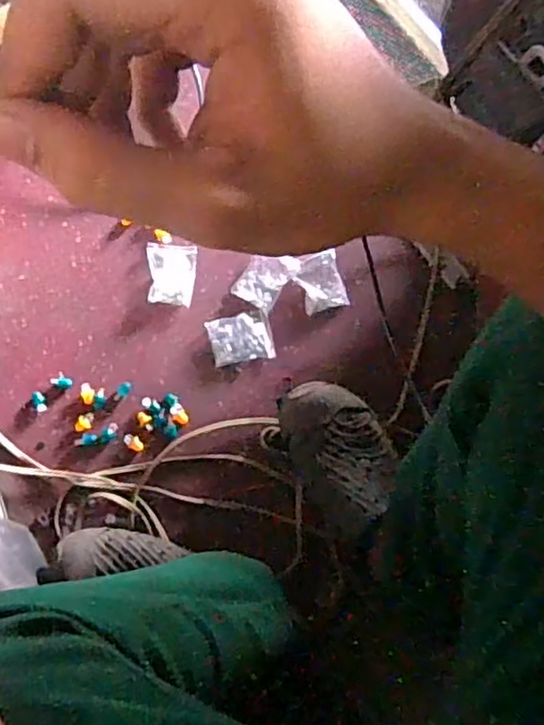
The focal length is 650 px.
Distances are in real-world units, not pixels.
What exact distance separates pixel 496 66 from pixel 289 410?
42.1 cm

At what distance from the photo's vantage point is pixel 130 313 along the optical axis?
79.4 cm

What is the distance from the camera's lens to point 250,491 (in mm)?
763

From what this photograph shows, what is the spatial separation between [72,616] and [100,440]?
391 millimetres

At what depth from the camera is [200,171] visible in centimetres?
17.3

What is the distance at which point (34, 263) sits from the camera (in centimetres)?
79.1

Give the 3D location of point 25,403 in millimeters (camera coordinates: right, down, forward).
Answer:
(-297, 49, 776)

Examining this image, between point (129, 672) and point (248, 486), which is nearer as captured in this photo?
point (129, 672)

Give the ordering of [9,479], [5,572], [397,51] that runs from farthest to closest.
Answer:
[397,51], [9,479], [5,572]

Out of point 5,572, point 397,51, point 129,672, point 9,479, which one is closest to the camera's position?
point 129,672

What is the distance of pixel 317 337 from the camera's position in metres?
0.769

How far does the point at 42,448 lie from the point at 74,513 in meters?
0.086

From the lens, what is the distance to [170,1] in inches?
6.00

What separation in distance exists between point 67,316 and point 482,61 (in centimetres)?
53.9

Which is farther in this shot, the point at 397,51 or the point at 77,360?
the point at 397,51

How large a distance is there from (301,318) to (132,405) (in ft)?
0.745

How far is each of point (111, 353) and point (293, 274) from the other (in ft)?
0.791

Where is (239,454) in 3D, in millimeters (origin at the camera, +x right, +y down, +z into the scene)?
(-39, 107, 768)

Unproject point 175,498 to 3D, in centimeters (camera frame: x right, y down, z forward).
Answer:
(-11.5, 15.9, 77.2)

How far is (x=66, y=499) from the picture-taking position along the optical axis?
30.12 inches

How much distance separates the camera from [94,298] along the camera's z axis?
31.36 inches

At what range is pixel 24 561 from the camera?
2.342 ft
